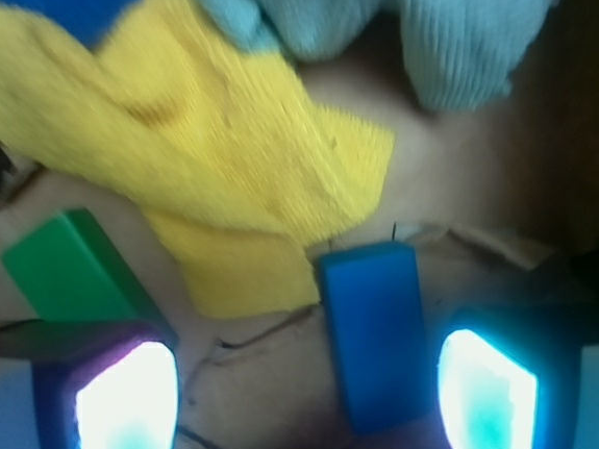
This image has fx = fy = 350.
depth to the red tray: not in the image
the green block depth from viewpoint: 108mm
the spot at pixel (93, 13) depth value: 90mm
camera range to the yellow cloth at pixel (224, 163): 117mm
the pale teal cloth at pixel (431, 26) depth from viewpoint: 74mm
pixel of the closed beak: not in this picture
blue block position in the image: (375, 334)
